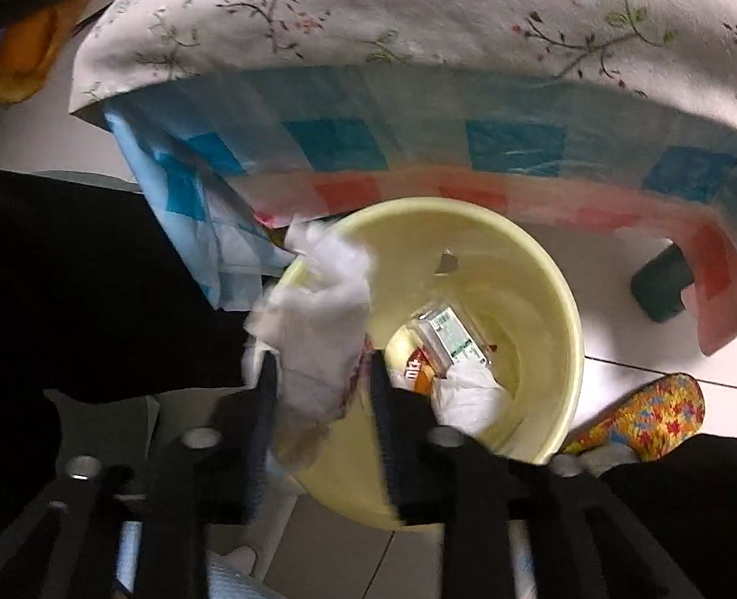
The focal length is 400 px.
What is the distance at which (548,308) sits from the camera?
239 mm

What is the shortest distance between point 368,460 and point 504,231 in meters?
0.212

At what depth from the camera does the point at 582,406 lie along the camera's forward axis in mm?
400

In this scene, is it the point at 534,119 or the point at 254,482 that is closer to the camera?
the point at 254,482

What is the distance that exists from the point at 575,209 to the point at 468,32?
0.603 feet

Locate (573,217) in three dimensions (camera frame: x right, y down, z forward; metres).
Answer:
(0.159, -0.059, 0.269)

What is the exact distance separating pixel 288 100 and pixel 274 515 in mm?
490

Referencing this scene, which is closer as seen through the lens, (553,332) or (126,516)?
(126,516)

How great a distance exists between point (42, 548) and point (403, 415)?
0.282ft

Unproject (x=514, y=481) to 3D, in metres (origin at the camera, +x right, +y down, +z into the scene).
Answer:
(0.032, 0.039, 0.075)

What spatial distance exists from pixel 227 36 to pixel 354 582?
0.566 metres

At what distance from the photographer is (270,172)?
10.82 inches

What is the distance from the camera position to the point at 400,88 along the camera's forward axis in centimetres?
16.2

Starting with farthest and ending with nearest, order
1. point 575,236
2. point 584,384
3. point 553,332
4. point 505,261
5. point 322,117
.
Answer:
point 575,236, point 584,384, point 505,261, point 553,332, point 322,117

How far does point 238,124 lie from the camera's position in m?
0.220

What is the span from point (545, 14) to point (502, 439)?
33.1 centimetres

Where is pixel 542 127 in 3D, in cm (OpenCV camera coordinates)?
(8.7, -8.1, 16.5)

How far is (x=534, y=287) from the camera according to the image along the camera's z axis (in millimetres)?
249

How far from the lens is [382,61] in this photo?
0.445 ft

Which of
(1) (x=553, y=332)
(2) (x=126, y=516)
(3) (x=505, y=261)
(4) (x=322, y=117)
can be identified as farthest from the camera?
(3) (x=505, y=261)

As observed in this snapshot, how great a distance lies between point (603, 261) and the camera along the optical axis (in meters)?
0.427

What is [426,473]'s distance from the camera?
3.04 inches

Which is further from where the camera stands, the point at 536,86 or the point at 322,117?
the point at 322,117
